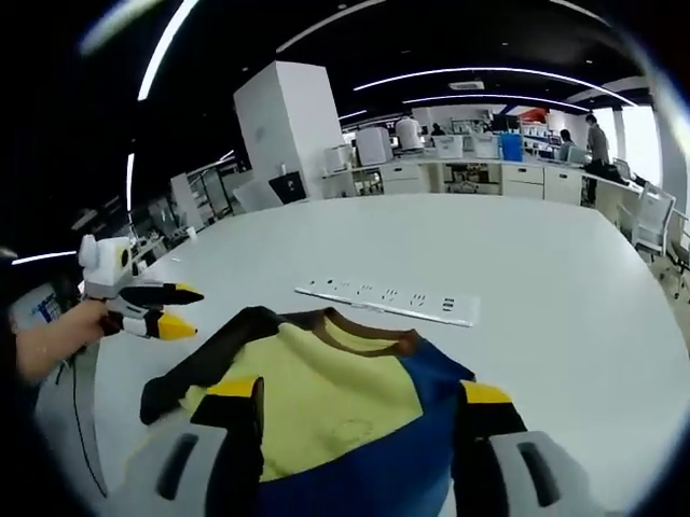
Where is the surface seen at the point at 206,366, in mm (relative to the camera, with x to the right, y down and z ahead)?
(-216, 131, 257)

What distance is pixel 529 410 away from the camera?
0.134 meters

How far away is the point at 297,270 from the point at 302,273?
20mm

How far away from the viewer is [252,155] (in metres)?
2.626

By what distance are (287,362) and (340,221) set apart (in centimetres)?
52.3

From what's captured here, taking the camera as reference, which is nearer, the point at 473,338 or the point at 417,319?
the point at 473,338

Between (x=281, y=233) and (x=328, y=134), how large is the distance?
2604 millimetres

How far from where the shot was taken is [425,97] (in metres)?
4.477

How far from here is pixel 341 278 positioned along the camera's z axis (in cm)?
40.1

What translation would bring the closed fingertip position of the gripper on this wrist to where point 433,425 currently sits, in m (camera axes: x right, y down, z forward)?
(0.048, 0.060, 0.012)

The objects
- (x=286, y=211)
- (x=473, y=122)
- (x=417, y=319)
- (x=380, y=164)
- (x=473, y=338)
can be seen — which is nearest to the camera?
(x=473, y=338)

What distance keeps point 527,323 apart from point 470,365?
10.0 centimetres

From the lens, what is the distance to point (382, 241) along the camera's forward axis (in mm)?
497

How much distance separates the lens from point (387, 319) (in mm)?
291

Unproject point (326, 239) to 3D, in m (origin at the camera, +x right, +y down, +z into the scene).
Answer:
(-0.078, -0.096, 0.582)

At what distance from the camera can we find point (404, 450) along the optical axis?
0.125m

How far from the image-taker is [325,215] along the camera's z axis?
796 millimetres

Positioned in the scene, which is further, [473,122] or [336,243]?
[473,122]

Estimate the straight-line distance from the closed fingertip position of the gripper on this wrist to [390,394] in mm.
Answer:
74

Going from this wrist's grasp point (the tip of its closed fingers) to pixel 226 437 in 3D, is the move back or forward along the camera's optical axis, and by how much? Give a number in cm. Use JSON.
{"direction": "back", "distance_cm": 7.3}

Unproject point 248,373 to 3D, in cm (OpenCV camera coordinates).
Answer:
(-13.6, 12.3, 24.6)

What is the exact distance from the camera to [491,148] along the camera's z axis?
1.527 meters

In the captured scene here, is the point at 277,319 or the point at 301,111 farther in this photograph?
the point at 301,111

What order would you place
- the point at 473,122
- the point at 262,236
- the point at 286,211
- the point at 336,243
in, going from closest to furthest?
1. the point at 336,243
2. the point at 262,236
3. the point at 286,211
4. the point at 473,122

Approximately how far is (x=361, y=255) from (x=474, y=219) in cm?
30.9

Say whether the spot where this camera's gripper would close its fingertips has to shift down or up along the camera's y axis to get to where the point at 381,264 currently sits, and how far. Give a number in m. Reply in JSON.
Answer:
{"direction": "up", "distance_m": 0.077}

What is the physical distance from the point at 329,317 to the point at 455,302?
0.174 meters
